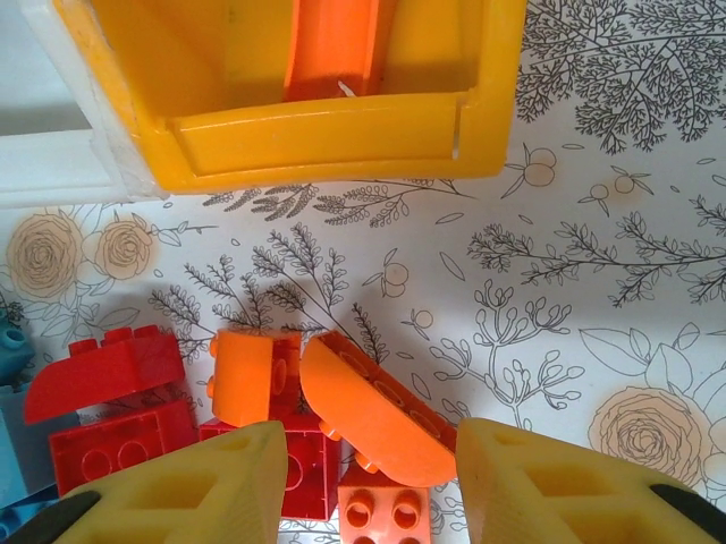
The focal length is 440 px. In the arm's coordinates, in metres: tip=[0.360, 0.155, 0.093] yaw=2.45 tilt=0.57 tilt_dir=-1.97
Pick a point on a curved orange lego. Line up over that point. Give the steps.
Curved orange lego: at (386, 414)
Where the gripper would land: (398, 397)
Error right in the picture ≈ -0.004 m
Error up in the picture ≈ -0.005 m
Picture right, in the arm's axes = (cos(yaw), sin(yaw)) = (cos(2.45), sin(2.45)) = (-0.770, 0.638)
Picture up, in the arm's axes = (-sin(yaw), cos(yaw)) = (-0.638, -0.770)
Move = error right · picture right + error up · picture up = -0.004 · (-0.770, 0.638) + (-0.005) · (-0.638, -0.770) = (0.006, 0.001) m
New position = tip + move = (0.360, 0.155) + (0.006, 0.001) = (0.366, 0.156) m
Length of the move = √(0.006² + 0.001²) = 0.006 m
Lined up already (within 0.02 m)? 0.006 < 0.02, so yes
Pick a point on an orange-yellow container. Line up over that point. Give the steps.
Orange-yellow container: at (318, 136)
Where the gripper would land: (398, 397)
Error right in the picture ≈ -0.022 m
Error up in the picture ≈ 0.083 m
Picture right, in the arm's axes = (cos(yaw), sin(yaw)) = (cos(2.45), sin(2.45)) = (-0.770, 0.638)
Picture up, in the arm's axes = (-sin(yaw), cos(yaw)) = (-0.638, -0.770)
Move = error right · picture right + error up · picture up = -0.022 · (-0.770, 0.638) + 0.083 · (-0.638, -0.770) = (-0.036, -0.078) m
New position = tip + move = (0.360, 0.155) + (-0.036, -0.078) = (0.324, 0.077) m
Length of the move = √((-0.036)² + (-0.078)²) = 0.086 m
Lined up already (within 0.02 m)? 0.086 ≥ 0.02, so no
